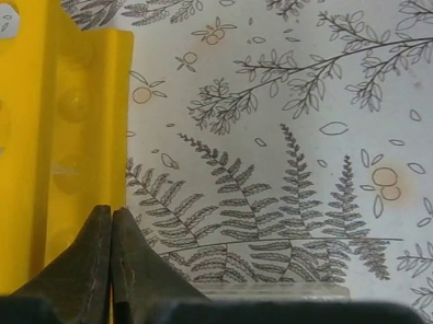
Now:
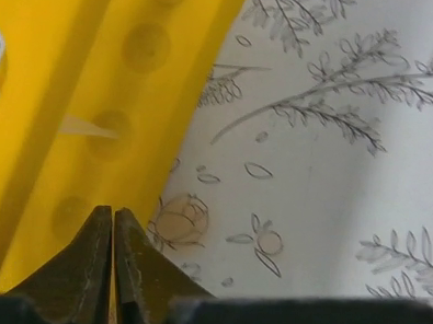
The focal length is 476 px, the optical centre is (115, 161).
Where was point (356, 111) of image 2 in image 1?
out of view
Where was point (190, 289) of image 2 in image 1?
on the gripper
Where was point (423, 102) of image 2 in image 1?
out of view
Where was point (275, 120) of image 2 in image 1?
out of view
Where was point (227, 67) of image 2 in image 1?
out of view
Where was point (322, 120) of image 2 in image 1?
out of view
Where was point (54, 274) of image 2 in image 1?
on the gripper
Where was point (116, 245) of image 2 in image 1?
on the gripper
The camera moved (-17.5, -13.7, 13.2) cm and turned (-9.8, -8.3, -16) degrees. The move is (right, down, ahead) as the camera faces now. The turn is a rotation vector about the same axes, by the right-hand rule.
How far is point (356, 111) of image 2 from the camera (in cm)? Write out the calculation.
In image 1: out of view, so can't triangulate
Estimated depth ≈ 14.6 cm
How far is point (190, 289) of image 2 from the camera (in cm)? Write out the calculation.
In image 1: it moves with the camera, so can't triangulate
Estimated depth ≈ 8.1 cm
